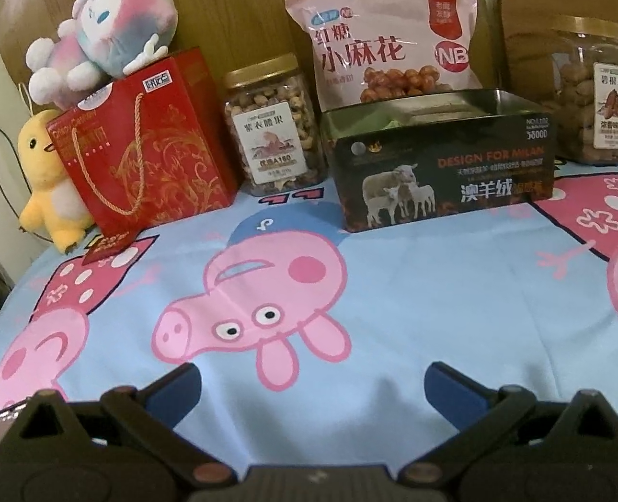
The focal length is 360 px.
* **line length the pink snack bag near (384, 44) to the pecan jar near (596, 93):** 239 mm
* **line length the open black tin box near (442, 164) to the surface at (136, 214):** 368 mm
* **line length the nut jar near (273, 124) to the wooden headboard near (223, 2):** 213 mm
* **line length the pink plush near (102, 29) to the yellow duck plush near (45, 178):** 227 mm
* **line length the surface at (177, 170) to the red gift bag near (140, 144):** 56 mm
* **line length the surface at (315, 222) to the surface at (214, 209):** 156 mm
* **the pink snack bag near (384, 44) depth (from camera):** 348 mm
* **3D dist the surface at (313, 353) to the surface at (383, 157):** 153 mm
